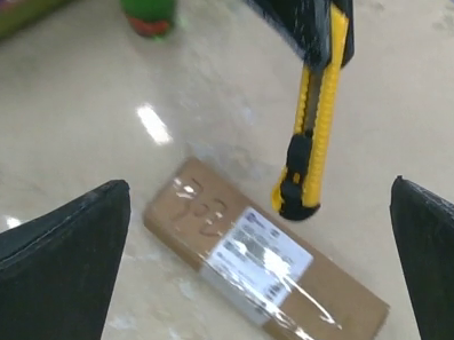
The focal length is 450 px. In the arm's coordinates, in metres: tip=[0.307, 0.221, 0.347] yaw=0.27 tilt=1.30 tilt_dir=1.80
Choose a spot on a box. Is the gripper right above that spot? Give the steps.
Box: pixel (280, 282)
Where the gripper would land: (224, 283)
Offset right in the picture ≈ 0.050 m
Offset up in the picture ≈ 0.001 m
Picture right, in the arm's axes = (cos(yaw), sin(yaw)) = (cos(0.27), sin(0.27)) = (0.964, 0.267)
Picture up, in the arm's axes = (-sin(yaw), cos(yaw)) = (-0.267, 0.964)
Move = offset right · picture right + offset up · picture up = 0.050 · (0.964, 0.267) + 0.001 · (-0.267, 0.964) = (0.048, 0.014) m
Goal = tip + move = (0.307, 0.221) + (0.048, 0.014) = (0.355, 0.235) m
Distance to move = √(0.048² + 0.014²) = 0.050 m
Lined up (within 0.02 m)? 0.050 ≥ 0.02, so no
